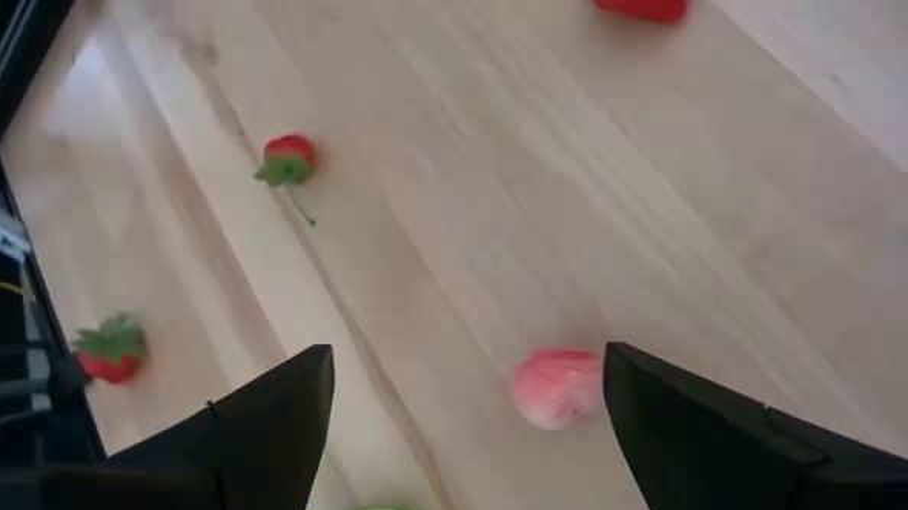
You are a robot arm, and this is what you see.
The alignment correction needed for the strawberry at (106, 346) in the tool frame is 20 cm left and 9 cm down.
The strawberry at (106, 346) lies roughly 28 cm from the fingertips.
